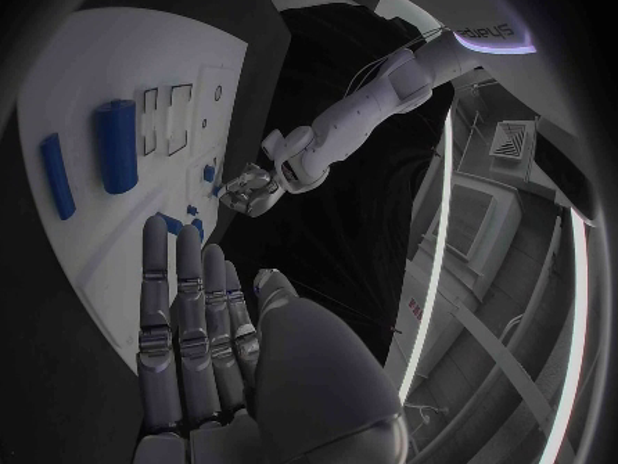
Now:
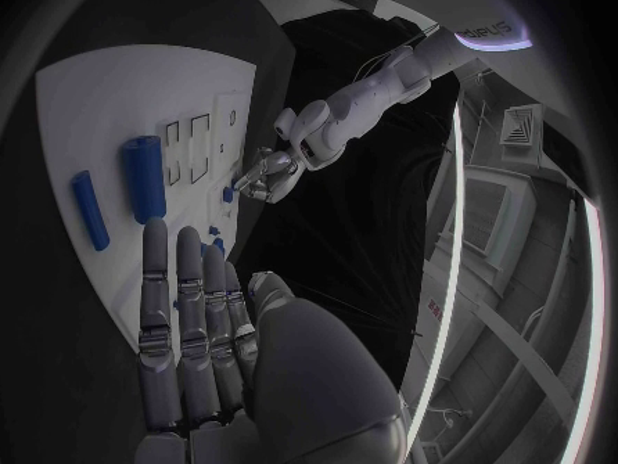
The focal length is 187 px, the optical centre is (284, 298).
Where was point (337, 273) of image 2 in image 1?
[319, 265]
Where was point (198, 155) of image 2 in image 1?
[178, 127]
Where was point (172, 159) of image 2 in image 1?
[148, 128]
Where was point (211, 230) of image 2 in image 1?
[189, 210]
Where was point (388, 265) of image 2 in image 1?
[371, 260]
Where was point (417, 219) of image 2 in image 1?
[402, 218]
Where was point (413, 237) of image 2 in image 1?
[397, 235]
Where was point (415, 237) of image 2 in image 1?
[398, 235]
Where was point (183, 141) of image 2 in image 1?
[162, 110]
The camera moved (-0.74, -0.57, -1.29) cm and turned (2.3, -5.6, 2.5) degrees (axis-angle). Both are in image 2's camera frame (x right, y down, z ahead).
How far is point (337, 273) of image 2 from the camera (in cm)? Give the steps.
Same point in image 1: (319, 265)
Lens distortion: small
With the camera's turn undone = (319, 265) rotated by (-2.3, 5.6, -2.5) degrees = (337, 270)
Parallax in y = 270 - 273 = -3 px, too small to triangulate
Depth by eye ≈ 96.5 cm
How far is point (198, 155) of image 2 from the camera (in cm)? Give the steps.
Same point in image 1: (178, 127)
Lens distortion: too large to triangulate
Depth by eye ≈ 19.6 cm
